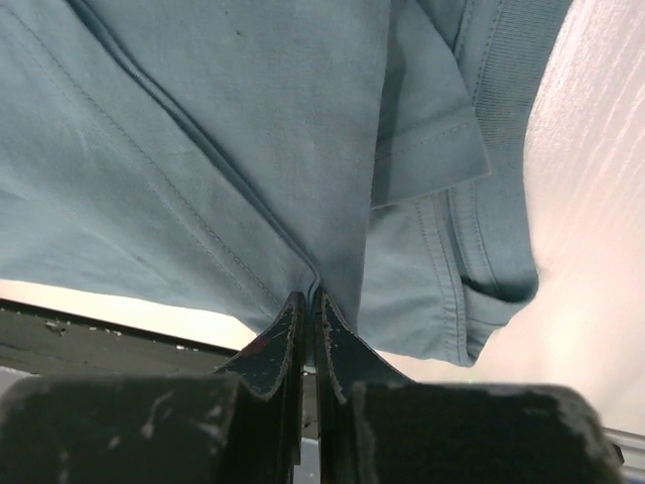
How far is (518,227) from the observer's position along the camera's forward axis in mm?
165

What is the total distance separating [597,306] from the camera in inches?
7.45

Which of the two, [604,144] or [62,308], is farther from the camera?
[62,308]

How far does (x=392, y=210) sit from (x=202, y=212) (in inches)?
3.16

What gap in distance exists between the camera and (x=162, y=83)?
0.14 metres

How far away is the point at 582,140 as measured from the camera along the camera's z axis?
13.7cm

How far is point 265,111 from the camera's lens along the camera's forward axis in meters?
0.14

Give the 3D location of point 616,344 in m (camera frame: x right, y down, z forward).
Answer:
(0.154, 0.052, 0.205)

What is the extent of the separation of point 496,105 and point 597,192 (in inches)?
2.18

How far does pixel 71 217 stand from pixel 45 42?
0.278 feet

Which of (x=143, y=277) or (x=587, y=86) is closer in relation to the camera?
(x=587, y=86)

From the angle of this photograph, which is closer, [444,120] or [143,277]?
[444,120]

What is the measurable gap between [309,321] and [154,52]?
107 millimetres

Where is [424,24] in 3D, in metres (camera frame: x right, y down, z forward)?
(0.031, -0.066, 0.117)

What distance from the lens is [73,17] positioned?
0.427 ft

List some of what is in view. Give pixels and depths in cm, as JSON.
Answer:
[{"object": "blue cloth", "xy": [252, 151], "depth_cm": 15.2}]

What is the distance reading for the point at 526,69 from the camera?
0.12 m

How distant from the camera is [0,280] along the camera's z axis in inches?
11.80
